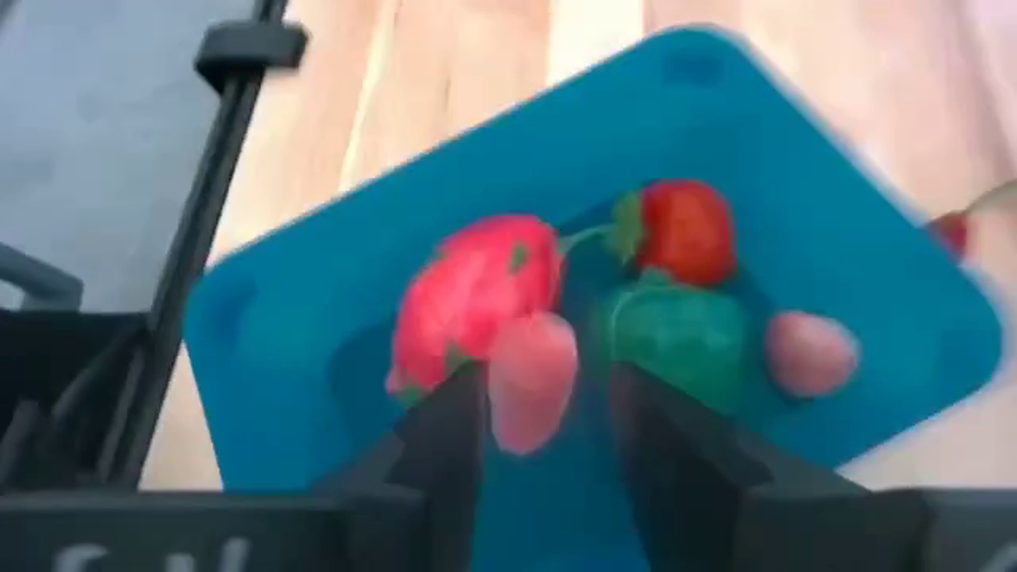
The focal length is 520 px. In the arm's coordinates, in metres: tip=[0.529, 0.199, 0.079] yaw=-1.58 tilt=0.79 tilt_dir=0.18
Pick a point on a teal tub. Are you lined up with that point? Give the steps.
Teal tub: at (827, 189)
Spot straight below the gripper: (558, 382)
Offset right in the image ≈ 0.077 m
Offset up in the image ≈ 0.060 m
Image right, in the arm's axes = (cos(yaw), sin(yaw)) = (cos(-1.58), sin(-1.58)) = (-0.009, -1.000)
Image up, in the arm's axes = (-sin(yaw), cos(yaw)) = (1.000, -0.009)
Move = offset right · image right + offset up · image up = 0.077 · (-0.009, -1.000) + 0.060 · (1.000, -0.009) = (0.059, -0.078) m
Target = tip + move = (0.529, 0.199) + (0.059, -0.078) = (0.588, 0.121) m
Distance to move = √(0.059² + (-0.078)²) = 0.098 m
Lined up (within 0.02 m)? 0.098 ≥ 0.02, so no
